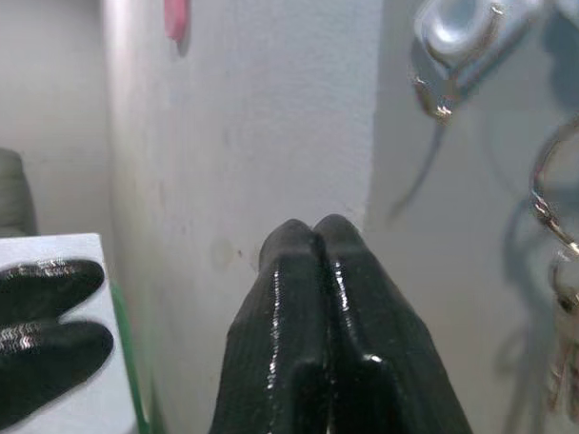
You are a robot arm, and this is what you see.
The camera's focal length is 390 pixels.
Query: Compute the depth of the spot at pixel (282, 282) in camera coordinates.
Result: 6.7 cm
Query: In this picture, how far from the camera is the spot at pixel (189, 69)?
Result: 53.6 cm
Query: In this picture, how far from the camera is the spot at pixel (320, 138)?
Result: 25.1 cm
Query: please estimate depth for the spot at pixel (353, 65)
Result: 21.5 cm
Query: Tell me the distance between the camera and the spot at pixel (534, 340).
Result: 13.0 cm
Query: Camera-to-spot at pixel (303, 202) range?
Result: 27.6 cm
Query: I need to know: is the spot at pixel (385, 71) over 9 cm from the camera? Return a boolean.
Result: True
